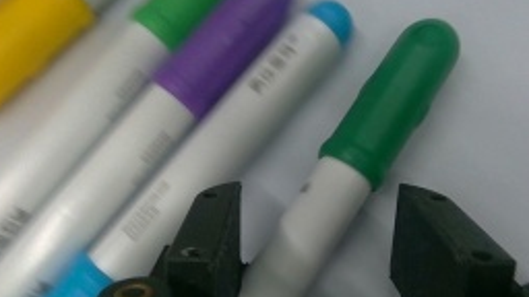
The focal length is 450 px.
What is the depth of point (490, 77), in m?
0.12
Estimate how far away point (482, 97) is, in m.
0.12
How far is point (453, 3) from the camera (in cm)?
13.0
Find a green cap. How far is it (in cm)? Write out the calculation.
Pixel: (366, 139)
Opposite edges: (368, 79), (424, 115)
Apparent size = √((424 − 368)² + (115 − 79)²) = 67 px
Physical size ≈ 1.7 cm
Depth = focal length × physical size / apparent size = 450 × 1.7 / 67 = 11.4 cm
